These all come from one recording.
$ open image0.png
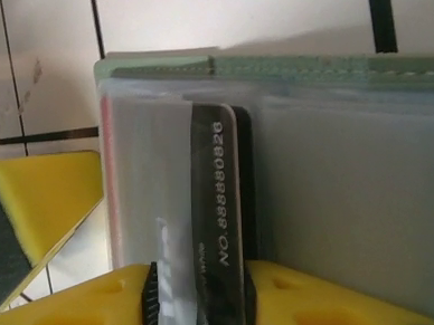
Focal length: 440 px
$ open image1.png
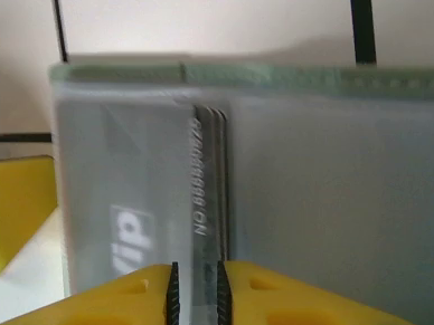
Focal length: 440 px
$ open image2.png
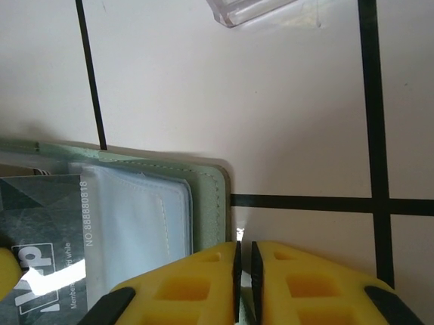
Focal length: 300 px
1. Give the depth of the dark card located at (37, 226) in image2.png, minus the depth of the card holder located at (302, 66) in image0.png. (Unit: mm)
28 millimetres.
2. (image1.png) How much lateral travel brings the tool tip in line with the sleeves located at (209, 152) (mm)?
Right: 3 millimetres.
